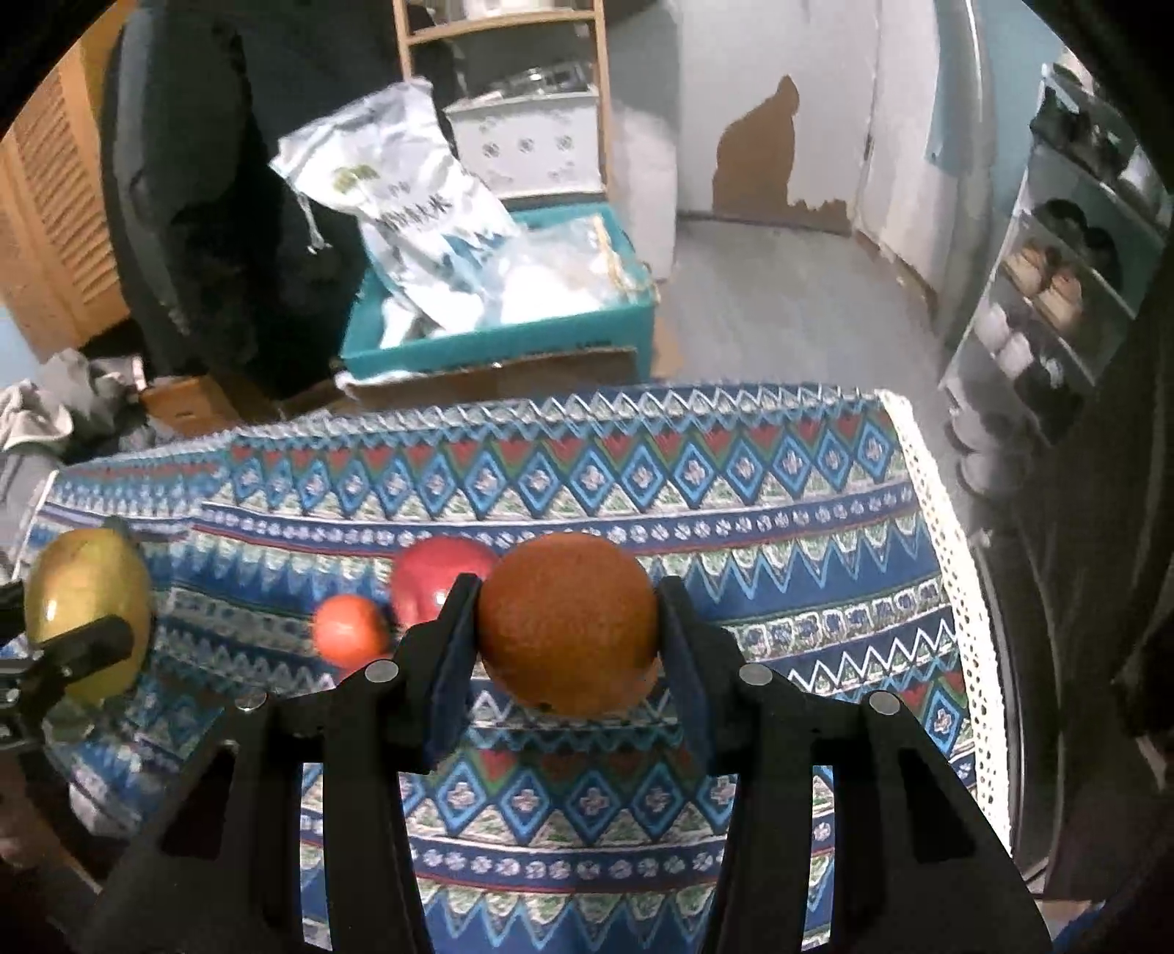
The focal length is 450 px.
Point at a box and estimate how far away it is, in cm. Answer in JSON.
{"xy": [523, 144], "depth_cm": 52.6}
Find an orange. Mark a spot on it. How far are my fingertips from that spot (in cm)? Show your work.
Where the fingertips would meet: pixel (571, 599), depth ~ 12.9 cm
Orange: pixel (564, 607), depth ~ 9.5 cm
Forward = object depth - fingertip depth = 9.5 - 12.9 = -3.4 cm
Right of the fingertips ~ -0.2 cm
Down from the fingertips ~ -0.8 cm
Total distance = sqrt(forward**2 + right**2 + down**2) = sqrt((-3.4)**2 + (-0.2)**2 + (-0.8)**2) = 3.5 cm
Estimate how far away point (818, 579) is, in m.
0.252
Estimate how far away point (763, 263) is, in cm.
116.0
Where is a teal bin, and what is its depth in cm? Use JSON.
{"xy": [625, 326], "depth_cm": 46.0}
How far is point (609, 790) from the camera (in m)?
0.199
